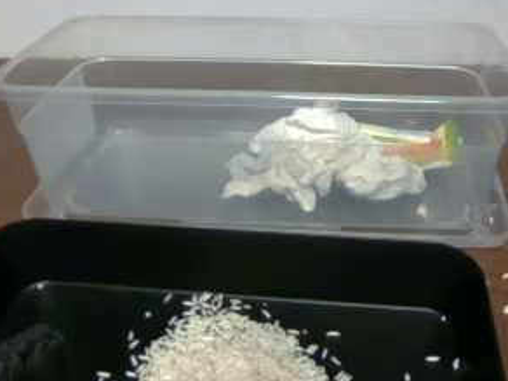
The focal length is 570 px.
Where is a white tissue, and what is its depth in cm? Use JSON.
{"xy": [310, 148], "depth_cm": 33.3}
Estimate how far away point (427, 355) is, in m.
0.288
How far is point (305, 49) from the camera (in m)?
0.424
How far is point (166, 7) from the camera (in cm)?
58.8
